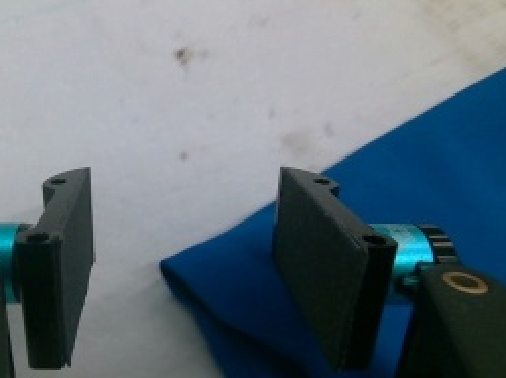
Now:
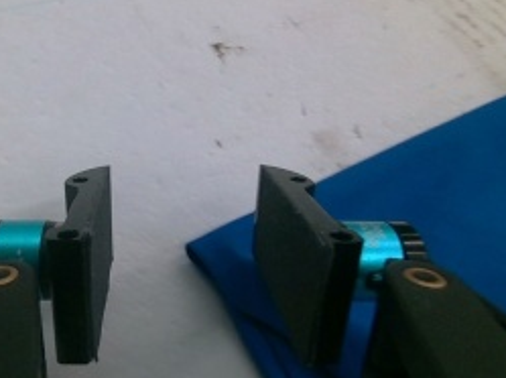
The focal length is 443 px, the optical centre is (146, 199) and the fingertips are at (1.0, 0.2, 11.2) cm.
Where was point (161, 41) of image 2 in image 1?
[121, 53]
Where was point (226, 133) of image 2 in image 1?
[191, 144]
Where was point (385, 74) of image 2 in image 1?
[356, 67]
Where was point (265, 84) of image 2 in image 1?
[230, 89]
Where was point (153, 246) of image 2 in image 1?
[118, 270]
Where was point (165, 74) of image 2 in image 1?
[126, 88]
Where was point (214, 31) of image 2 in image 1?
[176, 38]
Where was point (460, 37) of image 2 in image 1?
[434, 21]
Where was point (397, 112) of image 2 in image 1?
[370, 106]
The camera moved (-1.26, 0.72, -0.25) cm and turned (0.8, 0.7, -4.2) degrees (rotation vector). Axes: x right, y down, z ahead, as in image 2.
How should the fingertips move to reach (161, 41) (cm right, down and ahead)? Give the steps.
Same point in image 1: (121, 53)
Lens distortion: small
Corrected for the turn = (121, 53) rotated by (-0.8, -0.7, 4.2) degrees = (126, 58)
Shift in x = 126 - 161 = -35 px
Pixels from centre = 126 - 146 = -20 px
Depth = (focal length · move right - pixels from centre · move ahead) / shift = (443 · (-1.26) - (-20) · (-0.25)) / (-35) = (-558.18 - 5) / (-35) = -563.18 / (-35) = 16.1 cm
Right of the camera = (x - centre x) · depth / focal length = (161 - 146) · 16.1 / 443 = 0.5 cm
Down from the camera = (y - centre y) · depth / focal length = (41 - 199) · 16.1 / 443 = -5.7 cm
Offset = (right, down, depth) - fingertips = (0.5, -5.7, 16.1) - (1.0, 0.2, 11.2) = (-0.5, -5.9, 4.9) cm
If I closed now, would that point be between the fingertips? no
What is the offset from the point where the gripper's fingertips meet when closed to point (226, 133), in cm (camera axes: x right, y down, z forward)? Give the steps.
Same point in image 1: (191, 144)
Lens distortion: small
Corrected for the turn = (191, 144) rotated by (-0.8, -0.7, 4.2) degrees = (189, 154)
Shift in x = 189 - 226 = -37 px
Pixels from centre = 189 - 146 = 43 px
Depth = (focal length · move right - pixels from centre · move ahead) / shift = (443 · (-1.26) - 43 · (-0.25)) / (-37) = (-558.18 - (-10.75)) / (-37) = -547.43 / (-37) = 14.8 cm
Right of the camera = (x - centre x) · depth / focal length = (226 - 146) · 14.8 / 443 = 2.7 cm
Down from the camera = (y - centre y) · depth / focal length = (133 - 199) · 14.8 / 443 = -2.2 cm
Offset = (right, down, depth) - fingertips = (2.7, -2.2, 14.8) - (1.0, 0.2, 11.2) = (1.7, -2.4, 3.6) cm
If I closed now, would that point be between the fingertips? no
